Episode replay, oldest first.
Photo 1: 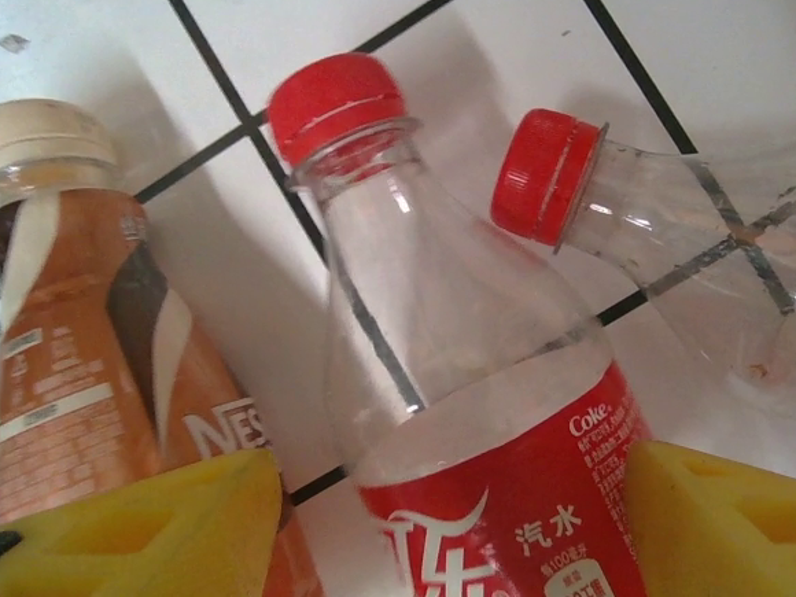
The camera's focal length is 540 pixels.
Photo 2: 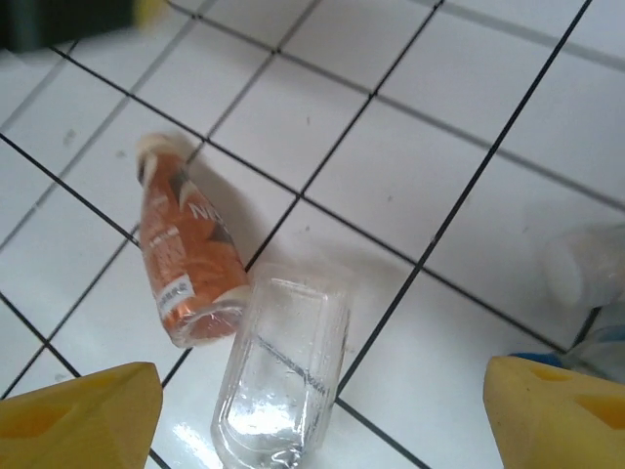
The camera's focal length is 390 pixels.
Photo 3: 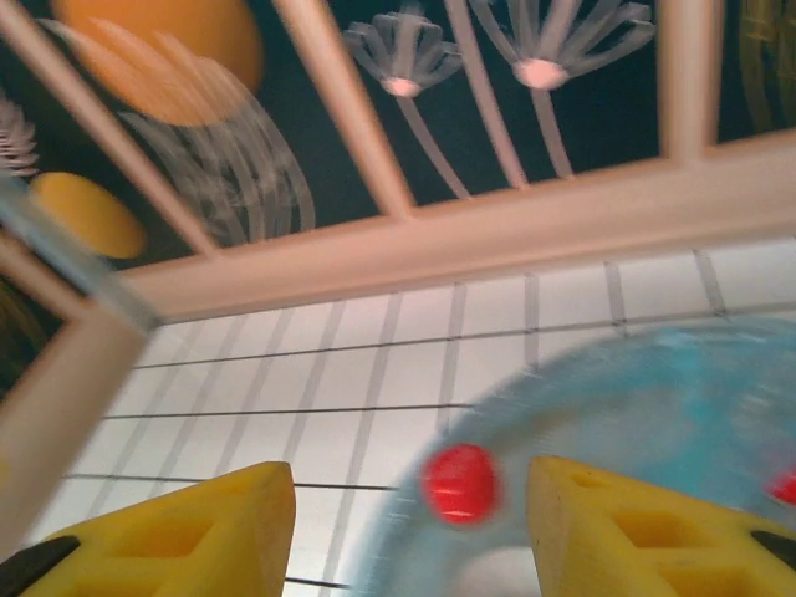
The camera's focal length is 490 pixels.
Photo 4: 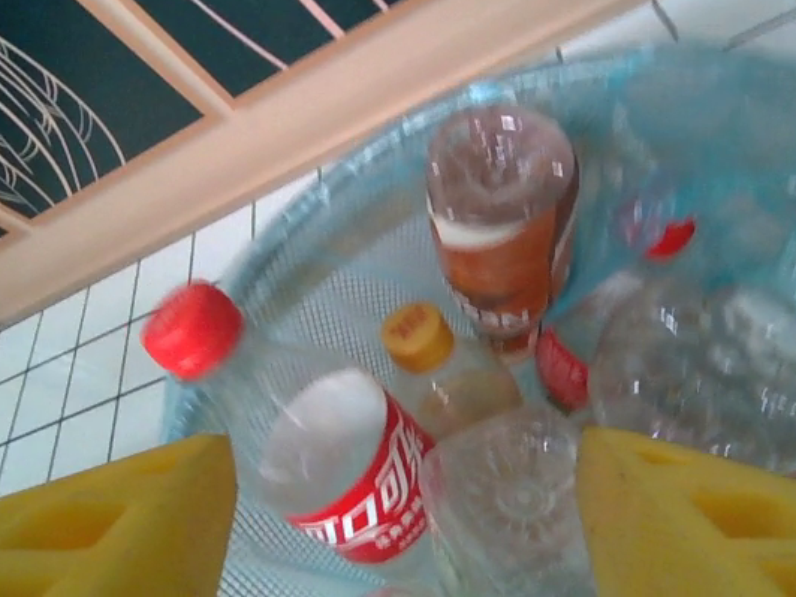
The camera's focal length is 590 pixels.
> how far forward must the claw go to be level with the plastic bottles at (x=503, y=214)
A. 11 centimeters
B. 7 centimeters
A
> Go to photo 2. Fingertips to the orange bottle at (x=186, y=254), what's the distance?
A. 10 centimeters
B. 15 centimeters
B
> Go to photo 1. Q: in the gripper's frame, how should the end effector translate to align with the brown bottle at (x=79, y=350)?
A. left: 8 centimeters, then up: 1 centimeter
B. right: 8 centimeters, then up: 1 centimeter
A
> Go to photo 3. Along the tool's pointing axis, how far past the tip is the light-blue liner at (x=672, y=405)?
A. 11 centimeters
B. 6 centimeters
A
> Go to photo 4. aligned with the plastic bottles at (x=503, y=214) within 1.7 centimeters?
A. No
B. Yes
A
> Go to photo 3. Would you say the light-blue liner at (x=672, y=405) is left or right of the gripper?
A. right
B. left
A
